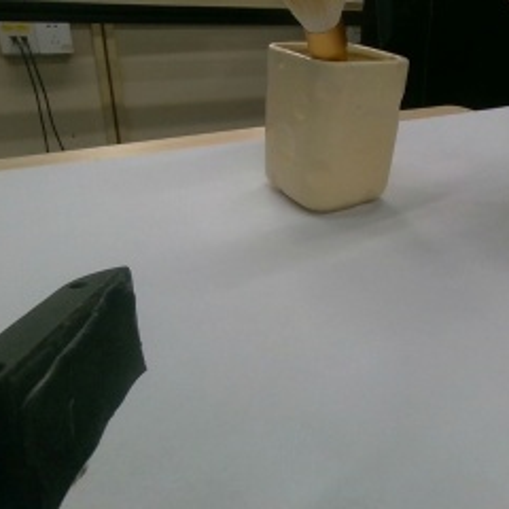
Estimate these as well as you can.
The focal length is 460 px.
the cup at (334, 128) real width:
98 millimeters.
distance camera to the cup at (334, 128):
309 millimeters.
